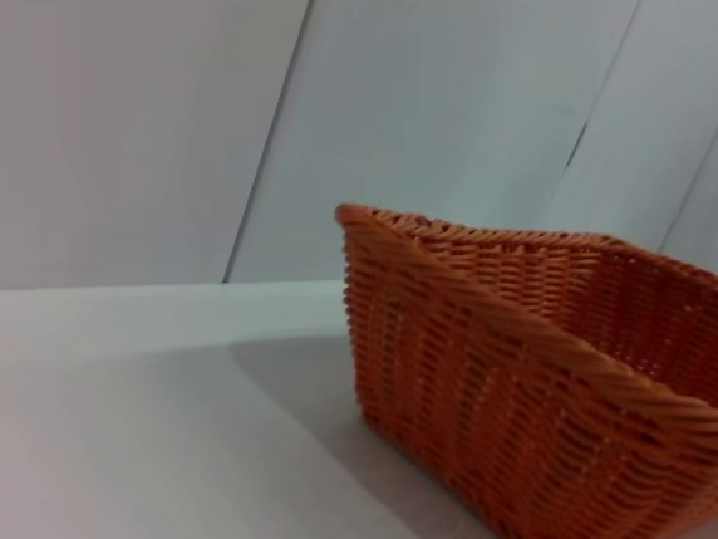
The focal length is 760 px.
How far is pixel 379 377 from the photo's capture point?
348 mm

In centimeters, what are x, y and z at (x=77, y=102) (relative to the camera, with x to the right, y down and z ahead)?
(-12.9, -7.7, 35.3)

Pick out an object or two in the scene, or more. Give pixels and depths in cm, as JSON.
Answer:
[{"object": "orange basket", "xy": [545, 381], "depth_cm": 26.7}]

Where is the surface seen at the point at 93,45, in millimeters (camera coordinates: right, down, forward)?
(-119, -100, 345)

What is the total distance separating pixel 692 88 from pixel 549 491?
25.96 inches

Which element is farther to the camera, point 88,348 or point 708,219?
point 708,219

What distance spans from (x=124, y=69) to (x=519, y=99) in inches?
13.07

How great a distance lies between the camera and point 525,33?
22.09 inches

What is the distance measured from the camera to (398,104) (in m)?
0.50

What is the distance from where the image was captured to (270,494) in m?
0.29

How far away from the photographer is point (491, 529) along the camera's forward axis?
12.39 inches

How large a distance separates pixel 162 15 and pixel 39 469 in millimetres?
214

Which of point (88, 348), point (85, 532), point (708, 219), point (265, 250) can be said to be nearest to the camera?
point (85, 532)

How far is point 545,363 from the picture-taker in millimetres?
264

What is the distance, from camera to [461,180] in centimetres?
59.4

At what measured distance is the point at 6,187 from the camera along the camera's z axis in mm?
348

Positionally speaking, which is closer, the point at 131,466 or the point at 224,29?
the point at 131,466

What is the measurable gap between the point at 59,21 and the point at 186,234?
14.0 cm
